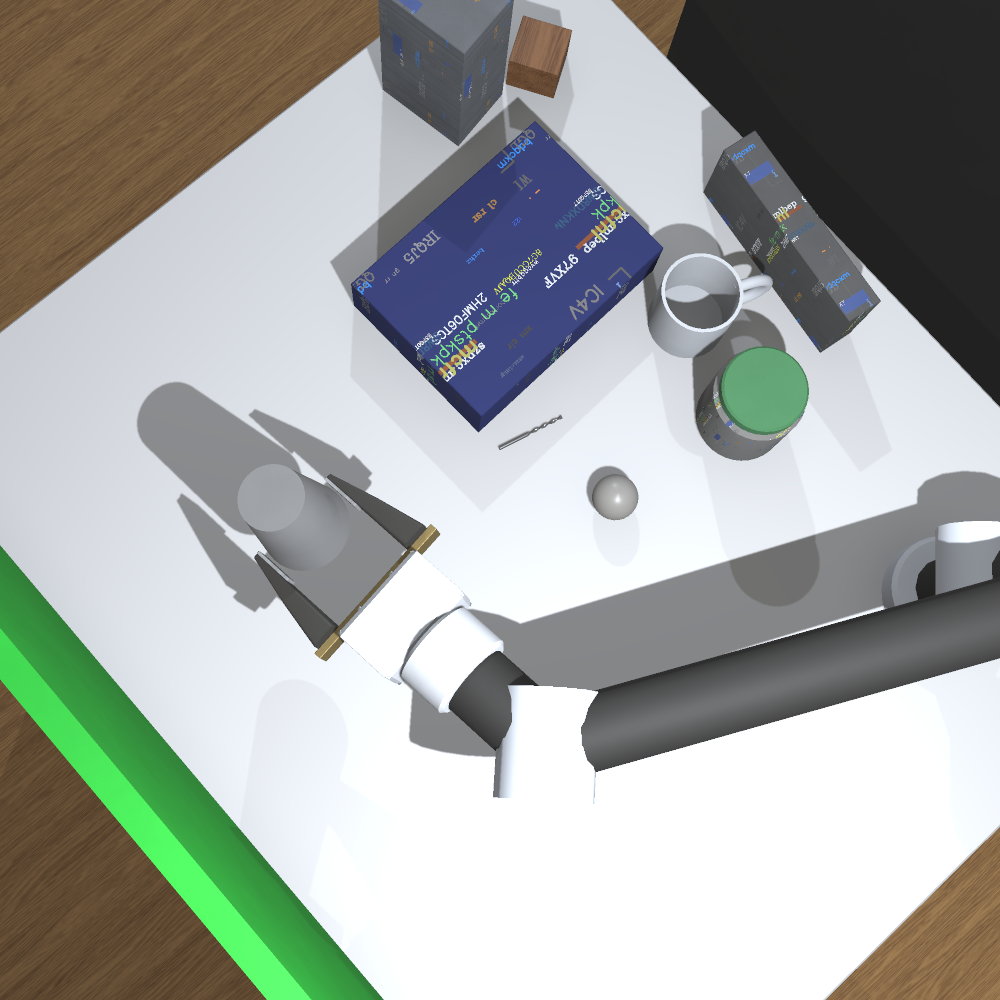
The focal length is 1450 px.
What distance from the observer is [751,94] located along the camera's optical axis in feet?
6.578

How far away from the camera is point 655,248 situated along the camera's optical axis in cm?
125.1

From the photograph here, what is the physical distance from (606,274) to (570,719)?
1.401ft

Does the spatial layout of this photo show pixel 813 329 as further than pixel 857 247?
No

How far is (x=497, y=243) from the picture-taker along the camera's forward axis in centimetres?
124.4

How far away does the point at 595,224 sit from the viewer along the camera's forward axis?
4.109 feet

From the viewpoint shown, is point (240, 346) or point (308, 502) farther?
point (240, 346)

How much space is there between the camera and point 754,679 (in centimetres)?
100.3

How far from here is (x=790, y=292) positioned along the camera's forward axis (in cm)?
128.4

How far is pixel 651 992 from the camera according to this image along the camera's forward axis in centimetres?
119.1

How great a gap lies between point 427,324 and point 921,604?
0.469m

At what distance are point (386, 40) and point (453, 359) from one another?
278mm

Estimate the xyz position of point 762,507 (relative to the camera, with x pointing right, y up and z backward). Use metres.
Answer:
(0.231, -0.007, -1.274)

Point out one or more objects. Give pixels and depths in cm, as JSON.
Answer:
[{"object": "jar", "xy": [752, 403], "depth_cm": 118.4}, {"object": "ball", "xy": [615, 497], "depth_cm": 122.8}]

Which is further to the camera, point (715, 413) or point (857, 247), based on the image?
point (857, 247)

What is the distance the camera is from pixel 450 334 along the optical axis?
4.024 feet

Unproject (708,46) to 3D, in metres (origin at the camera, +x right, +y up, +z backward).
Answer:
(0.289, 0.628, -2.008)

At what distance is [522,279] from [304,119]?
0.868ft
